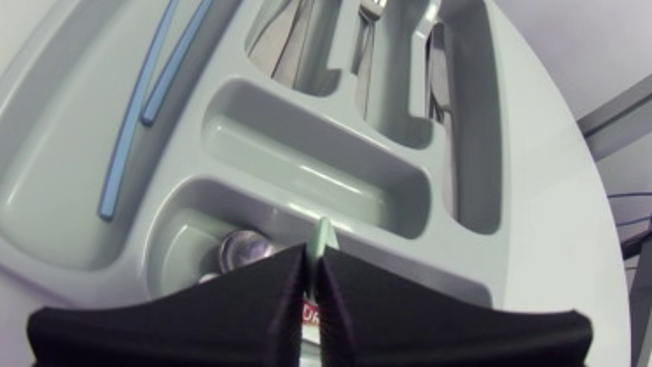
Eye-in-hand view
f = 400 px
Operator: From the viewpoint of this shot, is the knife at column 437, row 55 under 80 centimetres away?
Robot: yes
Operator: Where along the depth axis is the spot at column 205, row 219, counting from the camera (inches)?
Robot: about 7.2 inches
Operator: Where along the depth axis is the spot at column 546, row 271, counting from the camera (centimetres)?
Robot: about 31.9 centimetres
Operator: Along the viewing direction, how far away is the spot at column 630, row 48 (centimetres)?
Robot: about 58.2 centimetres
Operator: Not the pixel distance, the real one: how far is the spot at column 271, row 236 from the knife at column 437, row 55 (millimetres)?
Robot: about 248 millimetres
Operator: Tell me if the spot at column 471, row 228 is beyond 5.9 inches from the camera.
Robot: yes
